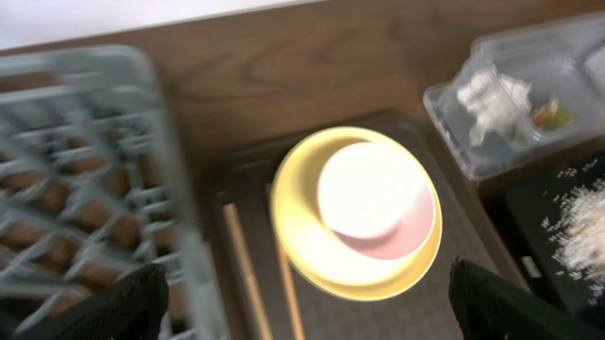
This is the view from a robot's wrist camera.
Of pixel column 296, row 210 and pixel column 180, row 202, the more remote from the camera is pixel column 296, row 210.
The depth of pixel column 590, row 190 exceeds that of pixel column 77, row 83 by 15.3 cm.
Seen from the camera, of pixel column 199, row 77 and pixel column 26, row 299 the further one is pixel column 199, row 77.
The distance separating pixel column 26, row 299 and pixel column 199, row 77 is roughly 27.0 cm.
